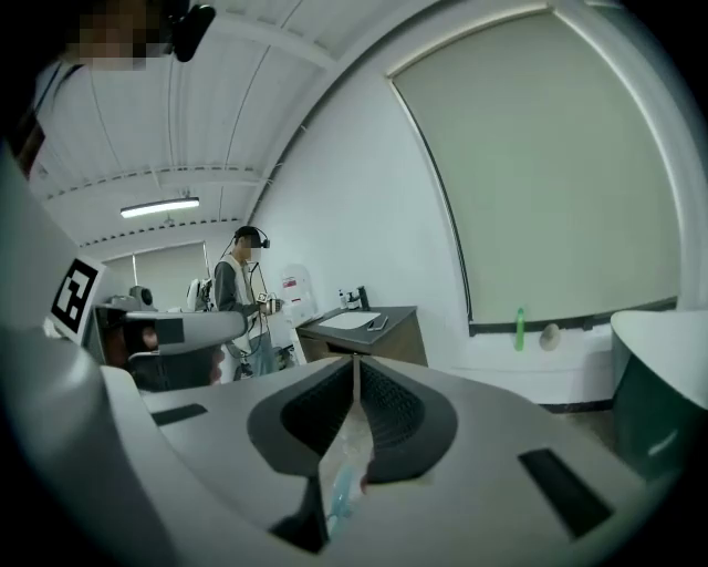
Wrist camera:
> Let me know the depth of the spot at pixel (431,238).
roughly 2.9 ft
> How far does the camera sit from the spot at pixel (311,296)?
roughly 6.4 ft
> From the viewpoint of this shot, is the spot at pixel (426,243) under 1 ft away? Answer yes or no.
no
